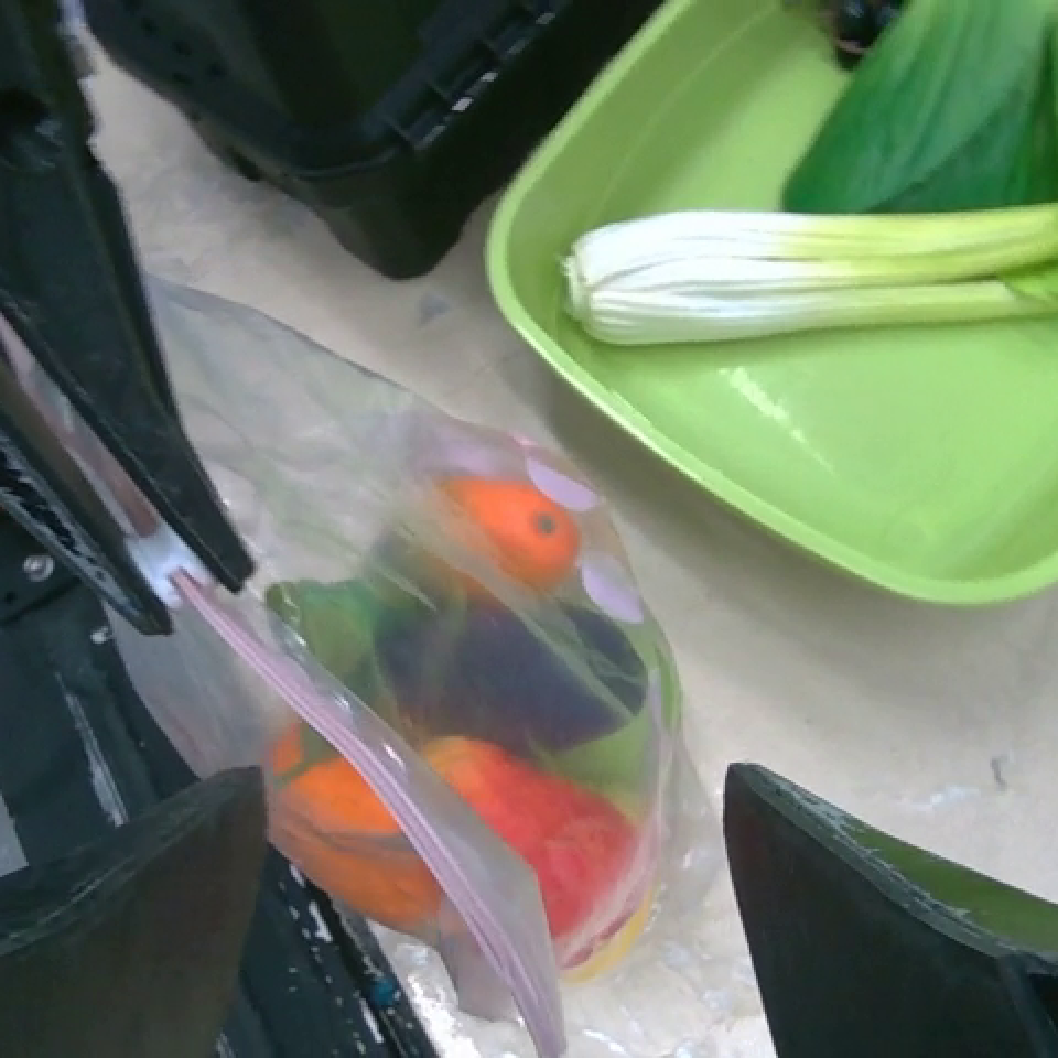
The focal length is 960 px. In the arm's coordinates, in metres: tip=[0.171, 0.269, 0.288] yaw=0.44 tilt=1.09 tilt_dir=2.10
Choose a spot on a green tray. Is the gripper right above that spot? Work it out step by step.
Green tray: pixel (873, 512)
Going straight down, the gripper lands at: (601, 848)
Offset right in the picture ≈ 0.128 m
Offset up in the picture ≈ 0.141 m
Picture right, in the arm's axes = (cos(yaw), sin(yaw)) = (cos(0.44), sin(0.44)) = (0.905, 0.426)
Picture up, in the arm's axes = (-sin(yaw), cos(yaw)) = (-0.426, 0.905)
Move = offset right · picture right + offset up · picture up = 0.128 · (0.905, 0.426) + 0.141 · (-0.426, 0.905) = (0.056, 0.182) m
New position = tip + move = (0.171, 0.269) + (0.056, 0.182) = (0.227, 0.451) m
Distance to move = √(0.056² + 0.182²) = 0.190 m
Lined up (within 0.02 m)? 0.190 ≥ 0.02, so no
